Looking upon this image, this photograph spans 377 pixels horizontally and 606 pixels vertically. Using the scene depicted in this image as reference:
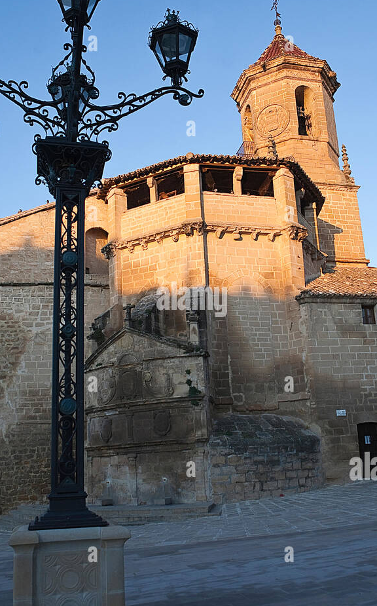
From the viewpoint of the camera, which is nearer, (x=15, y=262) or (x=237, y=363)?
(x=237, y=363)

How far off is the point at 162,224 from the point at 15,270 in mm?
6728

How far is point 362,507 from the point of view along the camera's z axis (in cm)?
1198

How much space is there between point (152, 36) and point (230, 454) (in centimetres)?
1152

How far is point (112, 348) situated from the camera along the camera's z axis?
57.1 ft

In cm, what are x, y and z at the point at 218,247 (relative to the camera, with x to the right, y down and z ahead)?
(109, -200, 1965)

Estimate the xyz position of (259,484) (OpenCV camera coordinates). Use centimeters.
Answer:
(204, 520, 1505)

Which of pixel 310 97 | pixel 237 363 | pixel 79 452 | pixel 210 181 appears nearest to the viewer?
pixel 79 452

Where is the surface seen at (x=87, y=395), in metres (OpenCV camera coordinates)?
(-3.41, 3.12, 17.92)

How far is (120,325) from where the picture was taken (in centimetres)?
2045

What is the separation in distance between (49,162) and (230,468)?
11.7 meters

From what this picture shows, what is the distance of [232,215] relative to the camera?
2001 cm

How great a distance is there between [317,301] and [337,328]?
1.18 m

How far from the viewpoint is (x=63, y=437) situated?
448cm

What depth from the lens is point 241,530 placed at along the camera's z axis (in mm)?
10263

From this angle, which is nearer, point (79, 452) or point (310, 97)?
point (79, 452)

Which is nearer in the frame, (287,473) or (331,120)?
(287,473)

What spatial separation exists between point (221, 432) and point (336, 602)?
10.6 m

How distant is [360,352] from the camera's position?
18.6 m

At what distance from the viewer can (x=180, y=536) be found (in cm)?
1036

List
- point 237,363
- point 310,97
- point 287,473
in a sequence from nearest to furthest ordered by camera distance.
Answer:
point 287,473, point 237,363, point 310,97

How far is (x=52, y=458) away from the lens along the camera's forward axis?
4.33 metres

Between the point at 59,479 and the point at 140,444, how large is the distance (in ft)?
38.8
